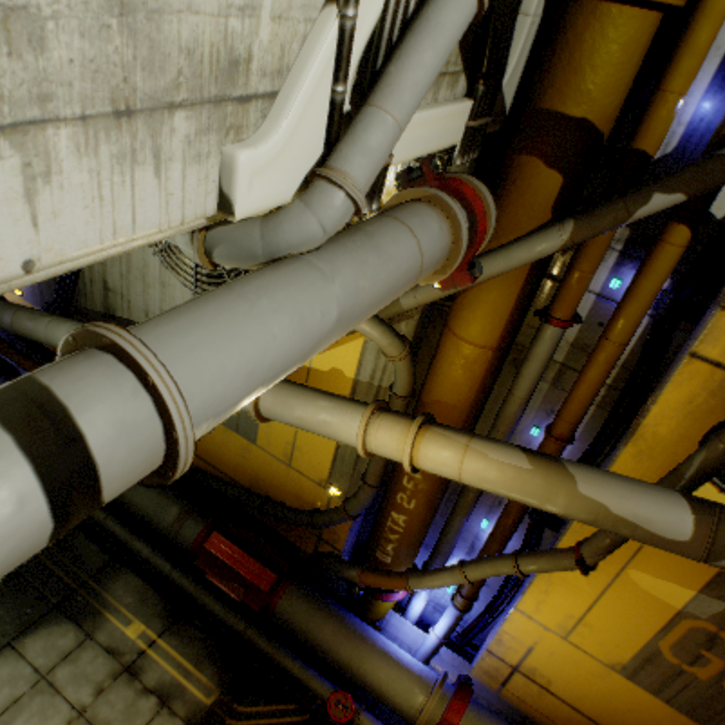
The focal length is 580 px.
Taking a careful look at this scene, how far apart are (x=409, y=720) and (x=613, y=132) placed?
7.25 meters

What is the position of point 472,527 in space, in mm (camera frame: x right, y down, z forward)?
(1461, 2266, 7960)

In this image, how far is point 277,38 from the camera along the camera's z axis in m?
2.42

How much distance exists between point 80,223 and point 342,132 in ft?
5.03

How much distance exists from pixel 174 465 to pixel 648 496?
425 cm

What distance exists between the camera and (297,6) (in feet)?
8.03

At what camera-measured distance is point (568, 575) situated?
6.94 meters

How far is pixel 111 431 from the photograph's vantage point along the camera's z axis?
172 cm

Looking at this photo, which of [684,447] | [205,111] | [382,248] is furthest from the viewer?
[684,447]

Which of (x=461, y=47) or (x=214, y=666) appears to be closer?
(x=461, y=47)

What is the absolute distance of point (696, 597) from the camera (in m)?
6.24

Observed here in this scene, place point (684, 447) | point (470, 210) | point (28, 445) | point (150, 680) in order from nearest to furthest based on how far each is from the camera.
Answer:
point (28, 445) → point (470, 210) → point (684, 447) → point (150, 680)

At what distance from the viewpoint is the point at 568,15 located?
463 cm

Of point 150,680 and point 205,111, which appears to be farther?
point 150,680

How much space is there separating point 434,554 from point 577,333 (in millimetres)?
3618

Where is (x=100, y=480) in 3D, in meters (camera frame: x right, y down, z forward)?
(-0.81, 0.36, 1.70)

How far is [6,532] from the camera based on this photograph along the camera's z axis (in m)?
1.45

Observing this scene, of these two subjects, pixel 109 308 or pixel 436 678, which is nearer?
pixel 436 678

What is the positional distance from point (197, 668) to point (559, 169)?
7.61 meters

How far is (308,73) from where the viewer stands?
8.37ft

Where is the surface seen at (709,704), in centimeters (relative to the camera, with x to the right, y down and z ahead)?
(384, 385, 669)

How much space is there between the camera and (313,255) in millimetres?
2817

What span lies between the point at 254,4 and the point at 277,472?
741 cm
